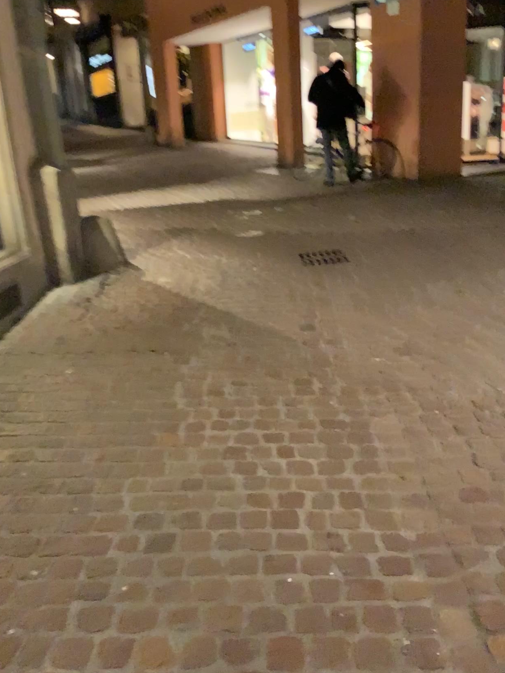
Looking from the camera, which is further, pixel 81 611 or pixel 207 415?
pixel 207 415

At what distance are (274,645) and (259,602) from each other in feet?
0.50

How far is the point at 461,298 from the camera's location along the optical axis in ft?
13.3

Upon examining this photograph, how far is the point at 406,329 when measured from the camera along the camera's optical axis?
11.9 feet

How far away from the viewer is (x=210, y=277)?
15.8 ft

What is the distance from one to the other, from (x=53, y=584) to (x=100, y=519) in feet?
0.98

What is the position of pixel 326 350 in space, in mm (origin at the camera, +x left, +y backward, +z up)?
(-388, -3398, -76)

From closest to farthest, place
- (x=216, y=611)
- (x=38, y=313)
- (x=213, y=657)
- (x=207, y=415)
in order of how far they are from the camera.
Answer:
(x=213, y=657), (x=216, y=611), (x=207, y=415), (x=38, y=313)

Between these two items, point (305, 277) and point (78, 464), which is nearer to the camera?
point (78, 464)

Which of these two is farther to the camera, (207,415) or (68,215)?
(68,215)

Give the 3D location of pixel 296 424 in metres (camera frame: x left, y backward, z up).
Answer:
(-0.18, -2.68, -0.36)

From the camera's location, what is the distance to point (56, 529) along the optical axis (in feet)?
6.85

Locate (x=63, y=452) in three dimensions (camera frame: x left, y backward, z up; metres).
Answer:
(0.74, -2.53, -0.45)

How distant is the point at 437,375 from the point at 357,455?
800mm

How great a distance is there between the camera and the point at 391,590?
1.79 meters

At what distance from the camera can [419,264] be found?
4.80m

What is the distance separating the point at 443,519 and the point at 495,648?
0.50m

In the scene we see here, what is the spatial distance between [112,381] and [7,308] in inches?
46.9

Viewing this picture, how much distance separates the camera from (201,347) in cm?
353

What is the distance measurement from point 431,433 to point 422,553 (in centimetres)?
72

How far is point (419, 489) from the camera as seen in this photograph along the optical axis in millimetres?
2227

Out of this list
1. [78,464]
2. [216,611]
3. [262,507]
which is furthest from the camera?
[78,464]

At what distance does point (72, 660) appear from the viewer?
1.60m
